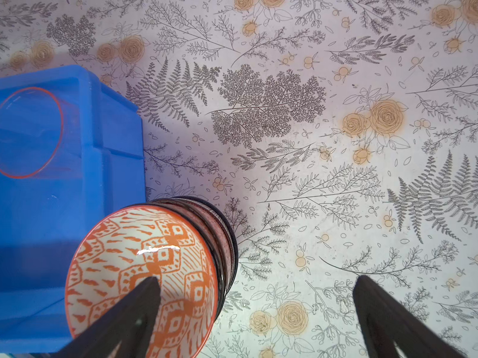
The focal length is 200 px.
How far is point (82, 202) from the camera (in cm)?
28.2
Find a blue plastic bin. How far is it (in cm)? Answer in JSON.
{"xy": [36, 217], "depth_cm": 28.8}
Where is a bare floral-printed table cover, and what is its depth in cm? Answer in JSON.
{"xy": [312, 108], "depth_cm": 26.7}
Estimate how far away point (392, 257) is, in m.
0.25
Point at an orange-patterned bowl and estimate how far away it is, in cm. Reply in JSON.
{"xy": [145, 241], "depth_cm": 19.3}
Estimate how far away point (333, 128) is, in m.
0.26
